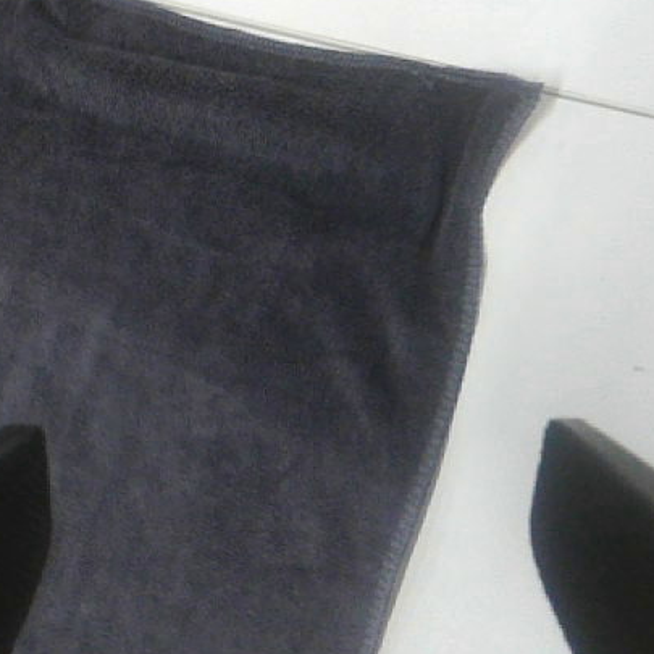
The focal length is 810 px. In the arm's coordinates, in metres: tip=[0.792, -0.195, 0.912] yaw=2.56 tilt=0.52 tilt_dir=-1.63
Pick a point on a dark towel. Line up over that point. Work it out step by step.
Dark towel: pixel (113, 222)
Going straight down, the gripper lands at: (411, 394)
Offset right in the image: about -0.124 m
Offset up in the image: about 0.069 m
Image right, in the arm's axes = (cos(yaw), sin(yaw)) = (cos(2.56), sin(2.56)) = (-0.836, 0.549)
Image up, in the arm's axes = (-sin(yaw), cos(yaw)) = (-0.549, -0.836)
Move = offset right * image right + offset up * image up = -0.124 * (-0.836, 0.549) + 0.069 * (-0.549, -0.836) = (0.066, -0.126) m
Target = tip + move = (0.792, -0.195) + (0.066, -0.126) = (0.858, -0.321) m
Length of the move = sqrt(0.066^2 + (-0.126)^2) = 0.142 m
Lined up before moving (within 0.02 m)? 0.142 >= 0.02, so no
